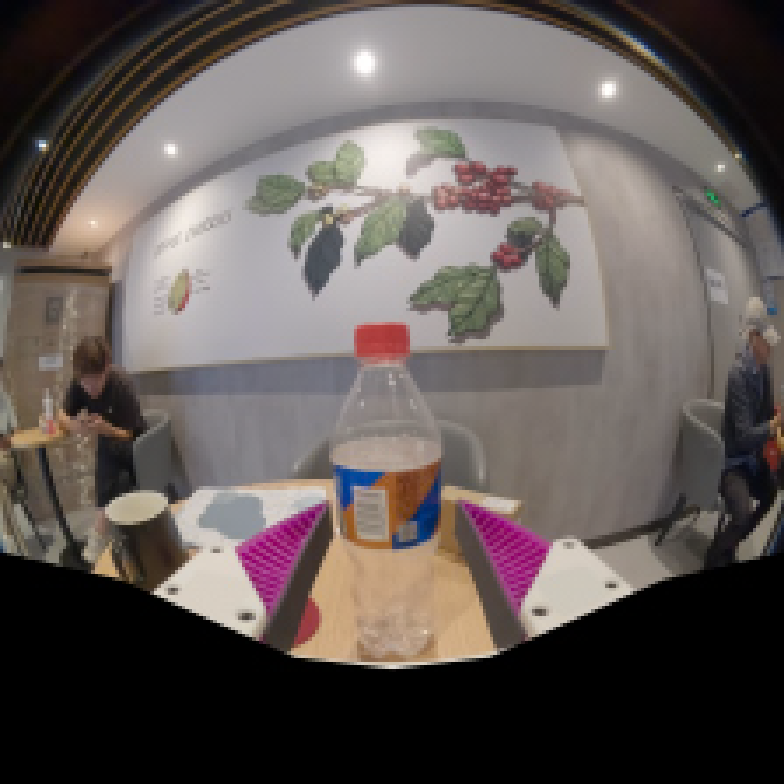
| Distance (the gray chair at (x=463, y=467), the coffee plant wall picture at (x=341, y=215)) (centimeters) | 116.1 |
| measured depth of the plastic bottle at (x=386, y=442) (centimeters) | 14.7 |
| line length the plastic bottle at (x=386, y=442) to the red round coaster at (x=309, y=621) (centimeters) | 20.8 |
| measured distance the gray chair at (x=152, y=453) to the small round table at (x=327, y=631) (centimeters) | 167.1 |
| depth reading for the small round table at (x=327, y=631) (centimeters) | 20.1 |
